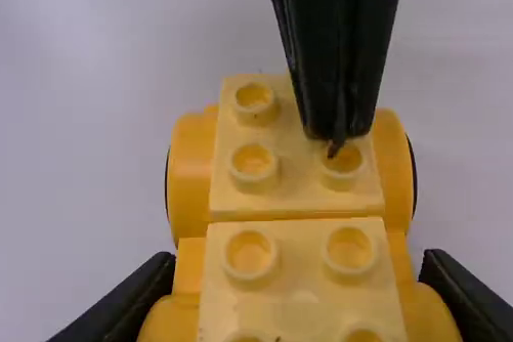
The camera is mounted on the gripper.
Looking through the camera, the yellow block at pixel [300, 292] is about 6 cm away.
